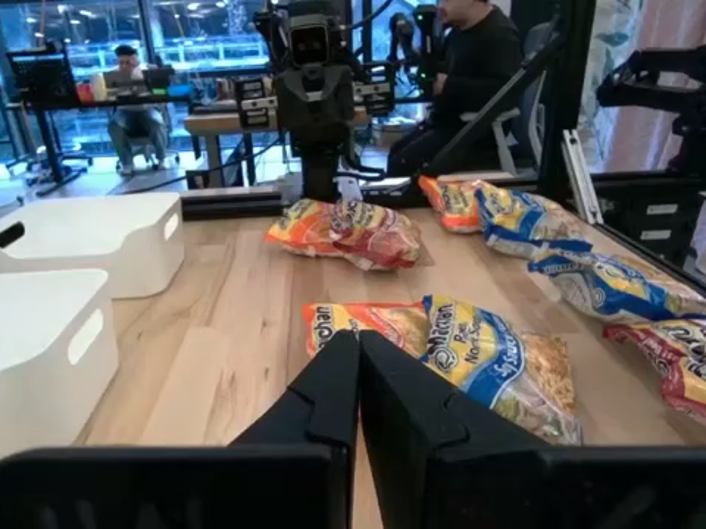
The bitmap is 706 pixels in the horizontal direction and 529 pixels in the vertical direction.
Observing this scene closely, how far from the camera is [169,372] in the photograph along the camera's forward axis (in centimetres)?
38.6

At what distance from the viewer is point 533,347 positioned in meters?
0.348

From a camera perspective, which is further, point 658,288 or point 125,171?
point 125,171

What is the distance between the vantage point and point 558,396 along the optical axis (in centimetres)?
32.4

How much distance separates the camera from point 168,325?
0.457 m

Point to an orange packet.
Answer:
[352,326]

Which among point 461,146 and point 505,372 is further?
point 461,146

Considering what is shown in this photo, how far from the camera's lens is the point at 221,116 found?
2002mm

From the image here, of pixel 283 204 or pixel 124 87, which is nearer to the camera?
pixel 283 204

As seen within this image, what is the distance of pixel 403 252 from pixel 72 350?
35.0 cm

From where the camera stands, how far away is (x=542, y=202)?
64.8cm

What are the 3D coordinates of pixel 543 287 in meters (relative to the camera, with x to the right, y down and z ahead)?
(0.193, 0.023, 0.503)

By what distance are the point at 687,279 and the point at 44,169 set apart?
14.915ft

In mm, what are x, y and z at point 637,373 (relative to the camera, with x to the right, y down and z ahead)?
(209, 81, 367)

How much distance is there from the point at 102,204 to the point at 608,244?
2.088 ft

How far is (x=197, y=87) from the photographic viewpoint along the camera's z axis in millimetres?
3466

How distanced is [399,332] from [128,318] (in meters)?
0.283

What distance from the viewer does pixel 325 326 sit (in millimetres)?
391
